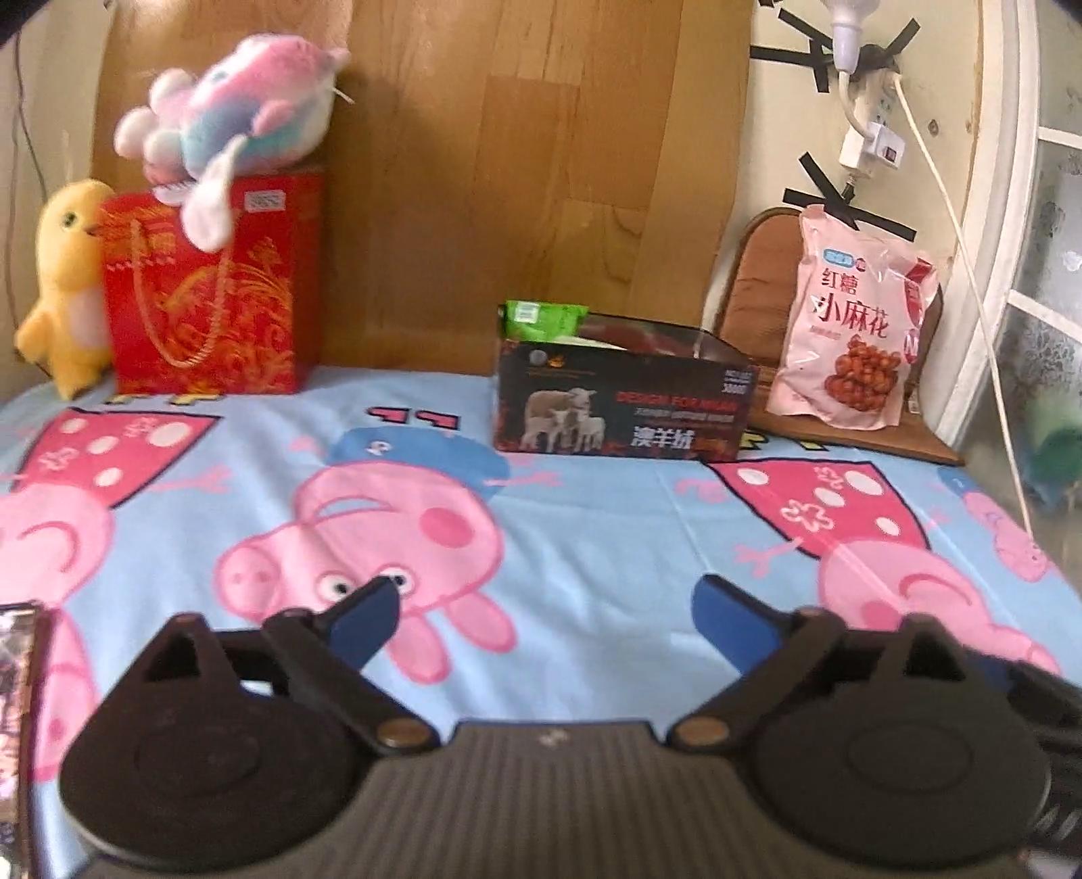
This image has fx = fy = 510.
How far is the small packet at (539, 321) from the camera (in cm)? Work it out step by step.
Actual size ~ 6.5 cm
Edges: (500, 319), (579, 325)
Apparent size = sqrt((579 - 500)**2 + (325 - 319)**2) = 79 px
Distance = focal length * actual size / apparent size = 510 * 6.5 / 79 = 42.0 cm
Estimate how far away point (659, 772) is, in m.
0.052
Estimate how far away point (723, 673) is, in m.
0.209
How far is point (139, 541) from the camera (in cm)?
21.1
